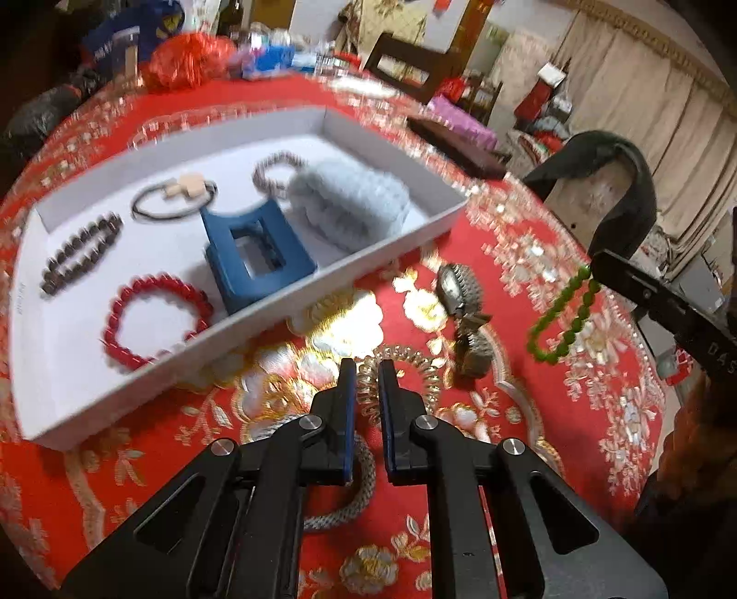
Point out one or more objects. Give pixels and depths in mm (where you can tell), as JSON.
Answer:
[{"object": "grey fluffy clip", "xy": [350, 205], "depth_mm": 163}, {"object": "wristwatch", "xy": [461, 304], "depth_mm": 182}, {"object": "clear coil hair tie", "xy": [406, 383]}, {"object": "beige charm", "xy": [193, 185], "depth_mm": 184}, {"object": "white tray", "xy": [392, 251]}, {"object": "dark bead bracelet", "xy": [78, 263]}]

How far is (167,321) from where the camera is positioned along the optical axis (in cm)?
12.9

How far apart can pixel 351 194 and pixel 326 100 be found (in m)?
0.375

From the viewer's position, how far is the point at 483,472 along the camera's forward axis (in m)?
0.064

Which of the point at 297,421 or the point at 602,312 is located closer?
the point at 297,421

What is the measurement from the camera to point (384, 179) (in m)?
0.179

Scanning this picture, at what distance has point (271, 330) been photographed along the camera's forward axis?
0.147m

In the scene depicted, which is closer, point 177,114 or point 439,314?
point 439,314

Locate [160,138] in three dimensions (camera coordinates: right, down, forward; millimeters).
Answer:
(-251, -202, 238)

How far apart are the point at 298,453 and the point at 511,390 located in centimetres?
15.0

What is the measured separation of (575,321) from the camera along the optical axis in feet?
0.468

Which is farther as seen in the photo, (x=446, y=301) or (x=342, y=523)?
(x=446, y=301)

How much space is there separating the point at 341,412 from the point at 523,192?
43.4 cm

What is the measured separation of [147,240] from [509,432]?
0.270m

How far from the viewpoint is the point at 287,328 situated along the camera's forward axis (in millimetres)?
150

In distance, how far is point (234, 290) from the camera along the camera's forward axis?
0.117 meters

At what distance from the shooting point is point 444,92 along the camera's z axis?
2.467 metres

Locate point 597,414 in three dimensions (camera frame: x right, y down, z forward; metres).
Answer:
(0.199, 0.096, 0.167)
